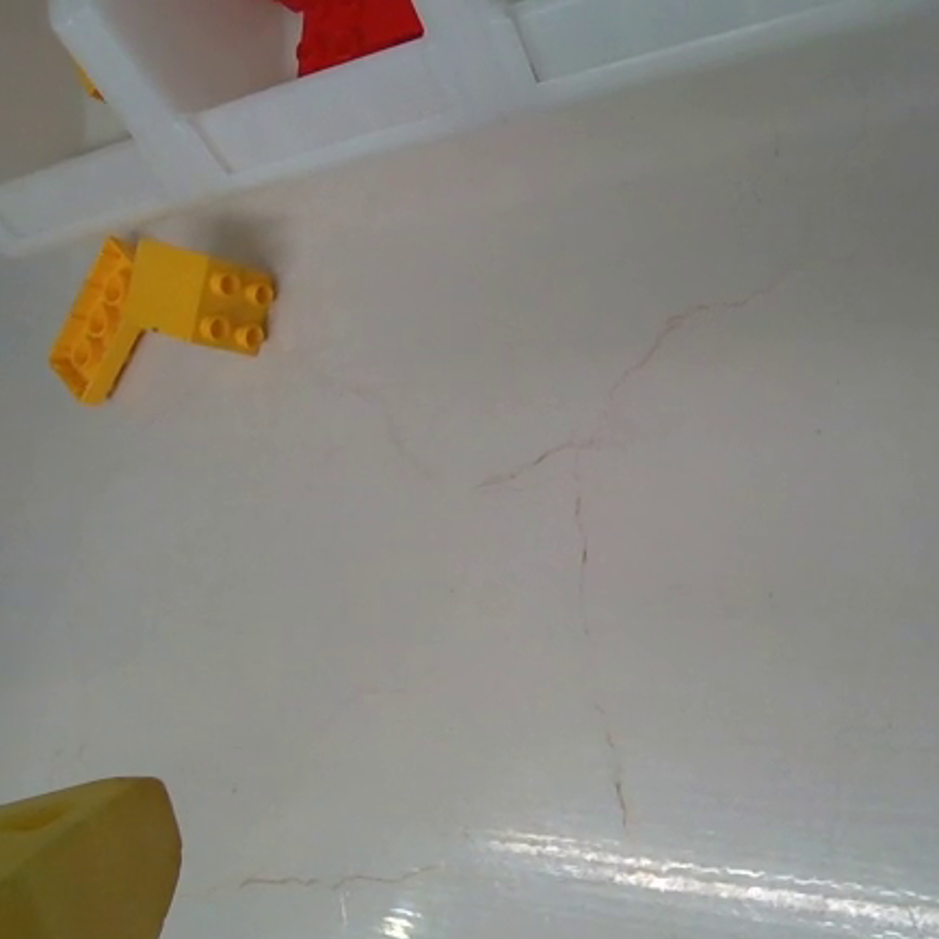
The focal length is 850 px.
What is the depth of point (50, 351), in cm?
36.3
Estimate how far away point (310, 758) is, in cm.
31.7
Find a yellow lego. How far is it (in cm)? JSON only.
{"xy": [191, 297], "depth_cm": 30.1}
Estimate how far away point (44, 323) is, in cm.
38.7
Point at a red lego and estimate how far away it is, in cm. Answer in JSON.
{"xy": [340, 31], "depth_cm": 27.3}
